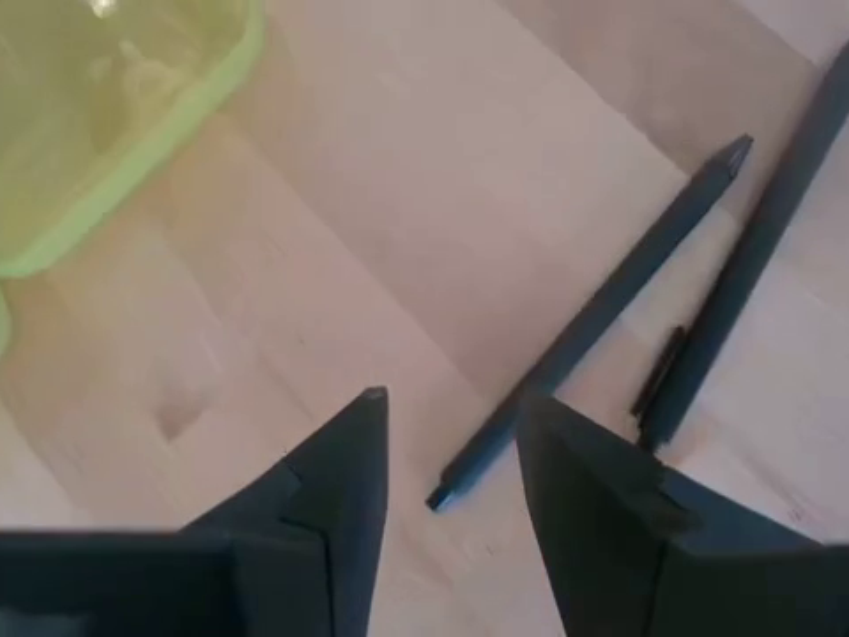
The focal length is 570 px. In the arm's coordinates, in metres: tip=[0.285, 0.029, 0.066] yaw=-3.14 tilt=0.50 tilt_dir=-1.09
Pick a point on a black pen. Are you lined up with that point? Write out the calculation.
Black pen: at (711, 179)
Spot straight below the gripper: (487, 393)
Error right in the picture ≈ 0.067 m
Error up in the picture ≈ 0.064 m
Picture right, in the arm's axes = (cos(yaw), sin(yaw)) = (cos(-3.14), sin(-3.14)) = (-1.000, -0.002)
Picture up, in the arm's axes = (-sin(yaw), cos(yaw)) = (0.002, -1.000)
Move = error right × picture right + error up × picture up = 0.067 × (-1.000, -0.002) + 0.064 × (0.002, -1.000) = (-0.067, -0.064) m
Goal = tip + move = (0.285, 0.029) + (-0.067, -0.064) = (0.218, -0.035) m
Length of the move = √((-0.067)² + (-0.064)²) = 0.093 m
Lined up (within 0.02 m)? 0.093 ≥ 0.02, so no
